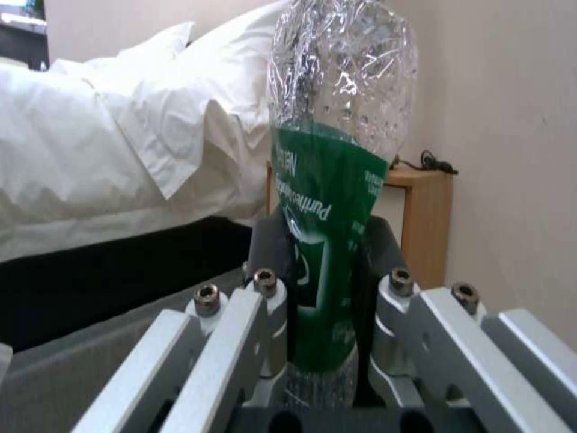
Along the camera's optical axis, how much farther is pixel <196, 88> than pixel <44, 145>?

around 116 millimetres

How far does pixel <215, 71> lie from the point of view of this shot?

around 935 millimetres

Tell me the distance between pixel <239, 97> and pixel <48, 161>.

around 517 millimetres

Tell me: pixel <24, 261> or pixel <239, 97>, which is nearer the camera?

pixel <24, 261>

